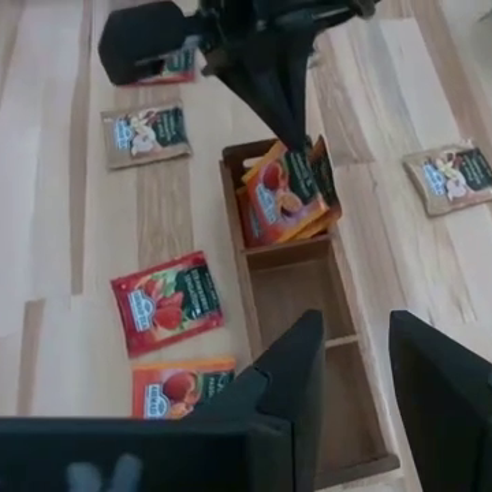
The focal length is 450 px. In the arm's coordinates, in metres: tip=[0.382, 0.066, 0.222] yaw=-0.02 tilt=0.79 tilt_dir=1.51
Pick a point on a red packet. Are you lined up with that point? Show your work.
Red packet: at (166, 295)
Spot straight below the gripper: (313, 409)
Error right in the picture: about -0.117 m
Error up in the picture: about 0.083 m
Picture right, in the arm's axes = (cos(yaw), sin(yaw)) = (cos(-0.02), sin(-0.02)) = (1.000, -0.020)
Picture up, in the arm's axes = (-sin(yaw), cos(yaw)) = (0.020, 1.000)
Move = error right * picture right + error up * picture up = -0.117 * (1.000, -0.020) + 0.083 * (0.020, 1.000) = (-0.115, 0.085) m
Target = tip + move = (0.382, 0.066) + (-0.115, 0.085) = (0.267, 0.151) m
Length of the move = sqrt((-0.115)^2 + 0.085^2) = 0.143 m
Lined up (within 0.02 m)? 0.143 >= 0.02, so no
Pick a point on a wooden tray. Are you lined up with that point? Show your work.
Wooden tray: at (293, 272)
Spot straight below the gripper: (313, 409)
Error right in the picture: about -0.017 m
Error up in the picture: about 0.105 m
Picture right, in the arm's axes = (cos(yaw), sin(yaw)) = (cos(-0.02), sin(-0.02)) = (1.000, -0.020)
Picture up, in the arm's axes = (-sin(yaw), cos(yaw)) = (0.020, 1.000)
Move = error right * picture right + error up * picture up = -0.017 * (1.000, -0.020) + 0.105 * (0.020, 1.000) = (-0.015, 0.105) m
Target = tip + move = (0.382, 0.066) + (-0.015, 0.105) = (0.367, 0.171) m
Length of the move = sqrt((-0.015)^2 + 0.105^2) = 0.106 m
Lined up (within 0.02 m)? 0.106 >= 0.02, so no
